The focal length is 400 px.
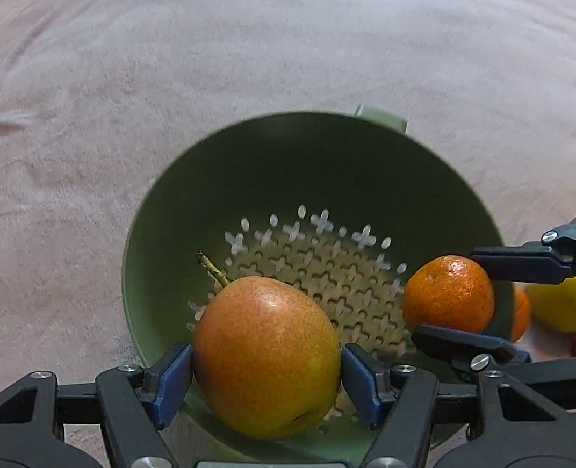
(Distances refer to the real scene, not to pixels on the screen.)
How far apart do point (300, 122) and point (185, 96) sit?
0.560ft

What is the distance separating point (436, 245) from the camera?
241mm

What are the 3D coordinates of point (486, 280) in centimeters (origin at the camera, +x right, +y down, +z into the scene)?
(9.3, 2.0, 17.1)

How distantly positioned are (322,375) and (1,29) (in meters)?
0.686

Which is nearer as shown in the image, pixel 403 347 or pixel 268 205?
pixel 403 347

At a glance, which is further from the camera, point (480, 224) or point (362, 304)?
point (362, 304)

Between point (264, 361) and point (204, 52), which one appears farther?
point (204, 52)

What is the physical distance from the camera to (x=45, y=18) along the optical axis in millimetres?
467

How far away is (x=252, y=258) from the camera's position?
27.0cm

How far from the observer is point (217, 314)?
0.139 meters

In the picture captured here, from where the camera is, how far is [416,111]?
369mm

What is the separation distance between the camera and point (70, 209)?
0.280 meters

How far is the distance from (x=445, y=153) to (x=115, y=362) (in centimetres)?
31.5

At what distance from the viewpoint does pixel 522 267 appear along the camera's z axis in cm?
15.9

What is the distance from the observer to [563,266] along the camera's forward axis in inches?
5.50

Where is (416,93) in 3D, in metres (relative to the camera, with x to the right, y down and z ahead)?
(0.134, -0.148, 0.387)

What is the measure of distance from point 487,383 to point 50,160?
13.97 inches

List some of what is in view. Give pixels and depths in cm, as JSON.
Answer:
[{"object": "pear", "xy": [265, 353], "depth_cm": 12.7}, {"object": "green colander", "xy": [171, 214], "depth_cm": 21.3}]
